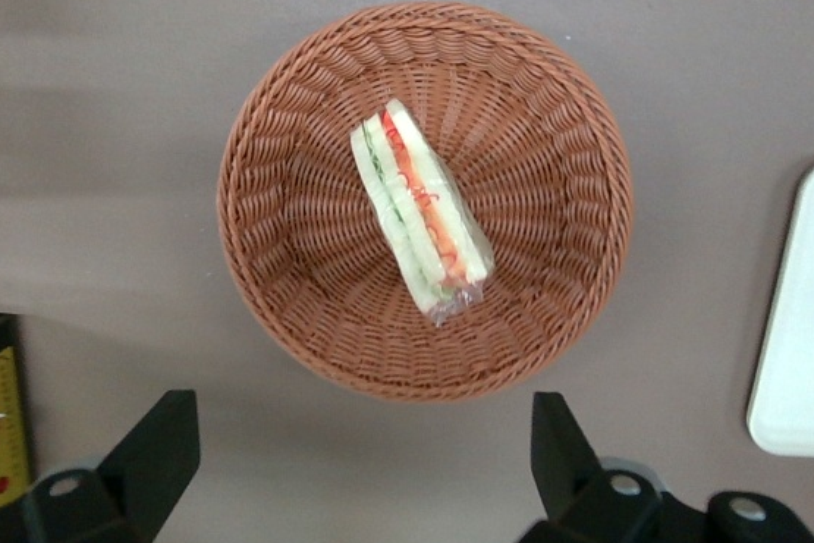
<question>How far is the sandwich seen at (x=424, y=219) in front of your fingers, counting only the gripper's forward direction?</question>
<answer>197 millimeters forward.</answer>
<question>Up or down from the gripper's aim in the wrist cam: how far to the sandwich seen at (x=424, y=219)?</question>
<answer>19 millimeters up in the tool frame.</answer>
<question>Find the left/right offset of the sandwich seen at (x=424, y=219) relative to the tips of the gripper.</question>
<answer>I'd say 21 millimeters to the right.</answer>
<question>Still short of the basket seen at (x=292, y=300) after the jaws advance 150 millimeters straight ahead? Reply YES or NO.</question>
<answer>YES.</answer>
<question>Before grasping the basket seen at (x=292, y=300), does the gripper need to go left? Reply YES or NO.</question>
<answer>YES.</answer>
